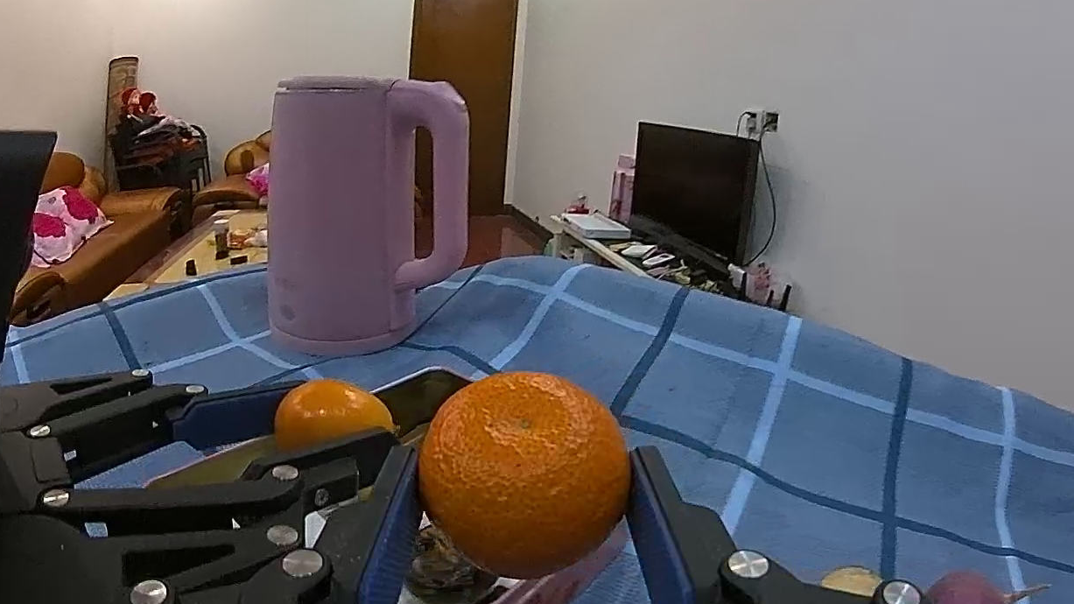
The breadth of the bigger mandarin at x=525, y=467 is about 4.4 centimeters.
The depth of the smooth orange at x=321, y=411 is 16.7 centimeters.
